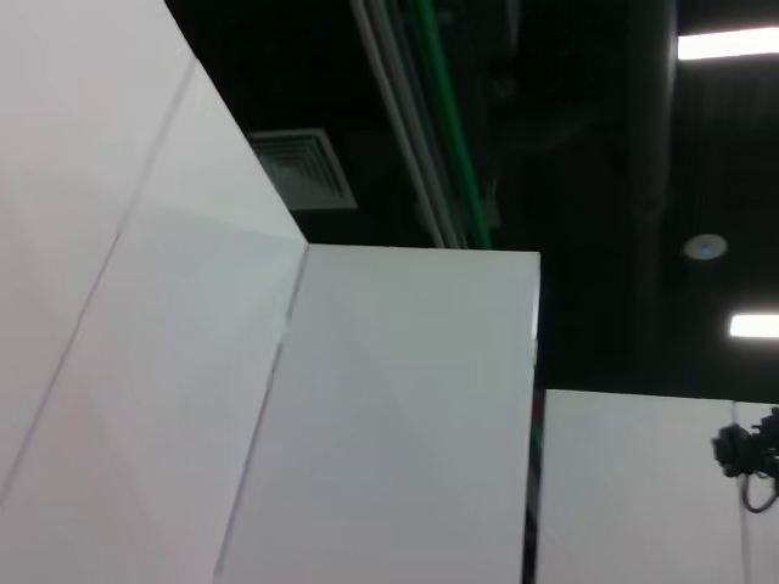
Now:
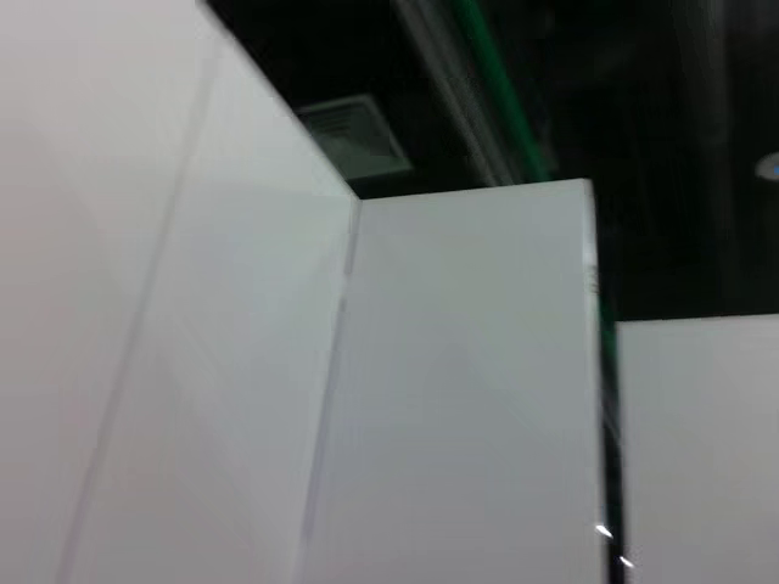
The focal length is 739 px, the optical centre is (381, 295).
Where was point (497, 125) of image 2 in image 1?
[446, 177]
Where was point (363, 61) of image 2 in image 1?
[322, 96]
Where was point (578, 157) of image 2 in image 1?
[519, 217]
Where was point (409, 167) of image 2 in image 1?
[354, 206]
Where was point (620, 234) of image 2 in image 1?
[550, 295]
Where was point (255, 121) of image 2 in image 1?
[214, 154]
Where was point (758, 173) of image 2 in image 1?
[685, 251]
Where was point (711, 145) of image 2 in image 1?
[644, 222]
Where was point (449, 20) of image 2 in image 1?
[412, 69]
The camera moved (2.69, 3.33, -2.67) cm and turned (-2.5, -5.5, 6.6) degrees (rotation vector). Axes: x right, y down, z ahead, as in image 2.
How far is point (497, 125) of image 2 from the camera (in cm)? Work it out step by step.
Match in image 1: (446, 177)
Lens distortion: small
Without the rotation = (446, 177) rotated by (2.5, 5.5, -6.6) degrees = (503, 131)
Disparity in x = 503 − 497 = 6 px, too small to triangulate
Depth by eye ≈ 390.4 cm
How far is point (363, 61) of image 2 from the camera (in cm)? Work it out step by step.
Match in image 1: (322, 96)
Lens distortion: small
Without the rotation = (322, 96) rotated by (2.5, 5.5, -6.6) degrees = (368, 66)
Disparity in x = 368 − 363 = 5 px, too small to triangulate
Depth by eye ≈ 379.3 cm
